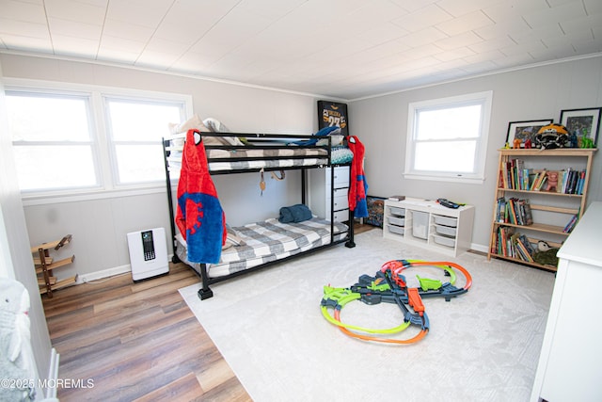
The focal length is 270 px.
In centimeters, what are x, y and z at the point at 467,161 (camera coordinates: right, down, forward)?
(241, -57, 384)

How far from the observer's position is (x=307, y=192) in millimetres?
4695

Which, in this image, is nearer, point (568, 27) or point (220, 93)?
point (568, 27)

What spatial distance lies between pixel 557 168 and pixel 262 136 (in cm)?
340

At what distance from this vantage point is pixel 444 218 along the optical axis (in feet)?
12.1

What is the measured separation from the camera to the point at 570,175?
111 inches

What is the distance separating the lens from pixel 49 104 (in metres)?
2.76

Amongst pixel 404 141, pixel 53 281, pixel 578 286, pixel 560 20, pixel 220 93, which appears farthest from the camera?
pixel 404 141

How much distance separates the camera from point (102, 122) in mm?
2967

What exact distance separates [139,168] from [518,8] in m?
3.92

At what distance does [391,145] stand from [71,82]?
14.5 ft

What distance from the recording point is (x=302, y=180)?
14.8 ft

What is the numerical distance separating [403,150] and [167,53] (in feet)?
12.0

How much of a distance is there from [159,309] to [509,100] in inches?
183

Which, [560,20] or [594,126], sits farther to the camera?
[594,126]

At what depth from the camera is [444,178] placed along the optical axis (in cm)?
405

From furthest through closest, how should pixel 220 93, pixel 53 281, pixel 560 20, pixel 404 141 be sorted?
1. pixel 404 141
2. pixel 220 93
3. pixel 53 281
4. pixel 560 20

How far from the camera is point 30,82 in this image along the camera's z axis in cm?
256

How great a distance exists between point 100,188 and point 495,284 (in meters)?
4.50

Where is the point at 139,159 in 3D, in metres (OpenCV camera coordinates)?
(-2.00, -0.51, 3.30)

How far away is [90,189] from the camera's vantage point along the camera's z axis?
9.77 feet

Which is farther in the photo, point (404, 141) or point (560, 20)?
point (404, 141)

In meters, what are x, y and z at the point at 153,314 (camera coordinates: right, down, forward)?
(-1.35, 1.05, 2.44)
